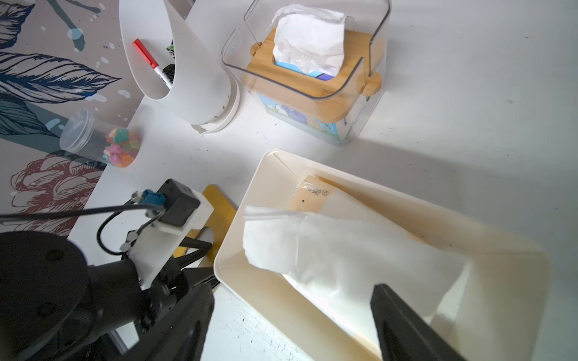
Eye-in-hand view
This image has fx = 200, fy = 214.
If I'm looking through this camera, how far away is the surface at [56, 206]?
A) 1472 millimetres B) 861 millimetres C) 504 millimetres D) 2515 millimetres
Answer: C)
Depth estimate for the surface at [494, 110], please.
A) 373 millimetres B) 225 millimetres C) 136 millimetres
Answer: B)
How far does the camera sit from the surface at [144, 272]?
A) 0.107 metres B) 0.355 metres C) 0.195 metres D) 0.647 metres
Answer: C)
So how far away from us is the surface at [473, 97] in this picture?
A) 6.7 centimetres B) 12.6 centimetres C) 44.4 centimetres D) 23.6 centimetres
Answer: D)
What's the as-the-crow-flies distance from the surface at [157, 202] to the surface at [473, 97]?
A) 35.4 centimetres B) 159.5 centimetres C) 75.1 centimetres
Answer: A)
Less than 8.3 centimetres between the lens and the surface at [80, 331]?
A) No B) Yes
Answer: A)
